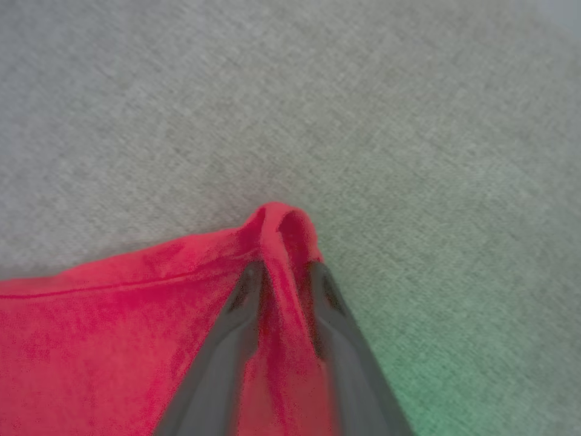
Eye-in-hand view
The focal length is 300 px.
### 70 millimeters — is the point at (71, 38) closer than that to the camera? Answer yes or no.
no

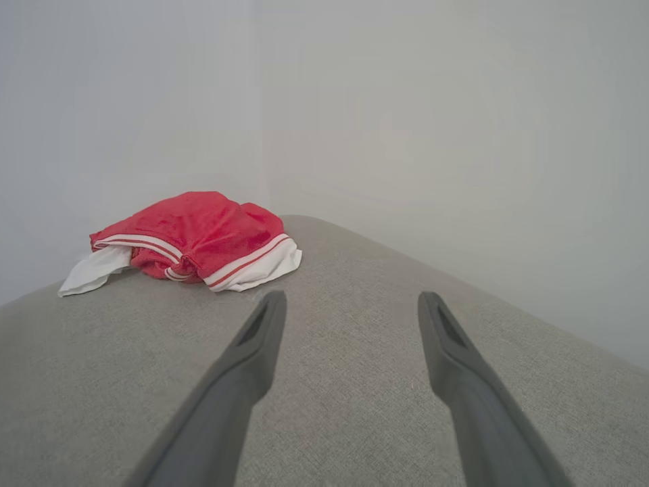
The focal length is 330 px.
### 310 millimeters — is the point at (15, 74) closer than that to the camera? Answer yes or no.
no

